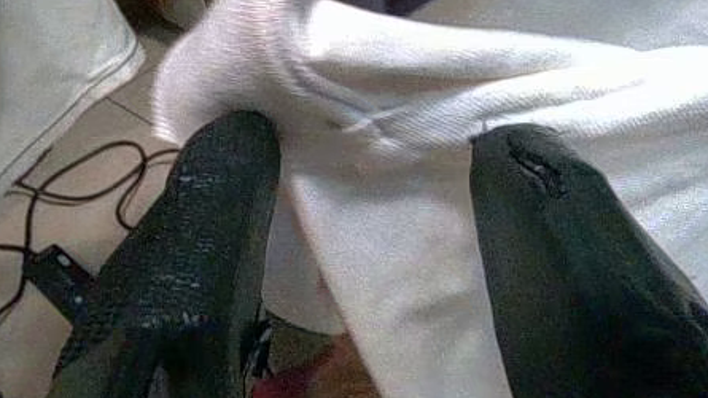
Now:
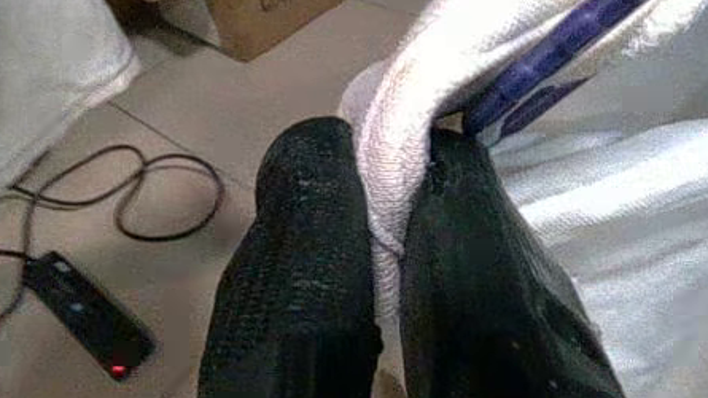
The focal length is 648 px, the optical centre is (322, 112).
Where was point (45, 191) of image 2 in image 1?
[48, 187]
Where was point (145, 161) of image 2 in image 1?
[146, 156]
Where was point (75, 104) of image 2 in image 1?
[81, 95]
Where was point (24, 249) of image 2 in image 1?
[27, 243]
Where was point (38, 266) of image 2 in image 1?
[40, 260]
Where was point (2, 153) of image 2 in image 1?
[7, 142]
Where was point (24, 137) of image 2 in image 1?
[29, 126]
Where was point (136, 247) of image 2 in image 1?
hidden
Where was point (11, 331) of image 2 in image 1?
[15, 325]
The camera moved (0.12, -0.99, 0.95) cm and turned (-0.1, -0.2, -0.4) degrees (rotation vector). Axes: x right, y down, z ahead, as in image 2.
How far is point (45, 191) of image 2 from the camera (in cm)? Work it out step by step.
Same point in image 1: (48, 187)
Lens distortion: small
With the camera's turn undone = (48, 187) rotated by (0.1, 0.2, 0.4) degrees = (50, 184)
Parallax in y = 184 - 191 = -7 px, too small to triangulate
Estimated depth: about 105.6 cm
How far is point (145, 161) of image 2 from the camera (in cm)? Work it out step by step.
Same point in image 1: (146, 156)
Lens distortion: small
With the camera's turn undone = (146, 156) rotated by (0.1, 0.2, 0.4) degrees = (148, 154)
Parallax in y = 154 - 161 = -7 px, too small to triangulate
Estimated depth: about 109.2 cm
